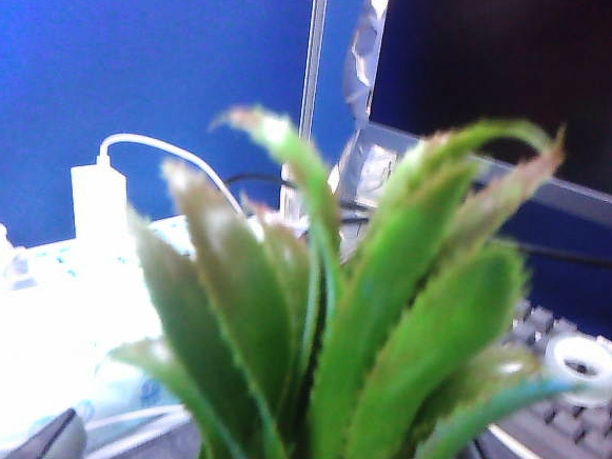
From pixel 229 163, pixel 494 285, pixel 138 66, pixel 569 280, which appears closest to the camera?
pixel 494 285

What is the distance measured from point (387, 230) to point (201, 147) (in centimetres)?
50.1

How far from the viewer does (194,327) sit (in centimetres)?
7.2

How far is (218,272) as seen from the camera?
71 millimetres

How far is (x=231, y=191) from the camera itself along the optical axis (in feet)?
1.959

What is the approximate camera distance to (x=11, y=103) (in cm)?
40.2

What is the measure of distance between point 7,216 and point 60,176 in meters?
0.056

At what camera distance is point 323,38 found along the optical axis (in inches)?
23.15

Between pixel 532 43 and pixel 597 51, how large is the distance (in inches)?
1.37

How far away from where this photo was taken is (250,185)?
2.022 feet

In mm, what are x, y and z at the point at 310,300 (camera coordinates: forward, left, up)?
(77, -1, -11)

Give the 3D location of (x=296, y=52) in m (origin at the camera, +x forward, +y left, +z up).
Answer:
(0.588, 0.012, 0.217)

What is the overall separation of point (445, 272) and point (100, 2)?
0.451 meters

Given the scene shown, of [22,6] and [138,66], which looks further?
[138,66]

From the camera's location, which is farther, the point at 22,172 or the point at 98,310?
the point at 22,172

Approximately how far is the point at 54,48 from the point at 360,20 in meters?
0.263

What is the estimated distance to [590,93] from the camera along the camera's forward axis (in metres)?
0.255

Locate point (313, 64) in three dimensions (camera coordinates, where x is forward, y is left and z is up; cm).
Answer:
(60.3, -0.9, 20.7)

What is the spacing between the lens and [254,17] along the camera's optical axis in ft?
1.740

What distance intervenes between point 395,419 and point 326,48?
576 millimetres

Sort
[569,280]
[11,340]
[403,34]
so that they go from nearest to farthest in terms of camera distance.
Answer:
1. [11,340]
2. [403,34]
3. [569,280]

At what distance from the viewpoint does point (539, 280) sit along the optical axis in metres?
0.434

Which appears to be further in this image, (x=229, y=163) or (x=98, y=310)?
(x=229, y=163)
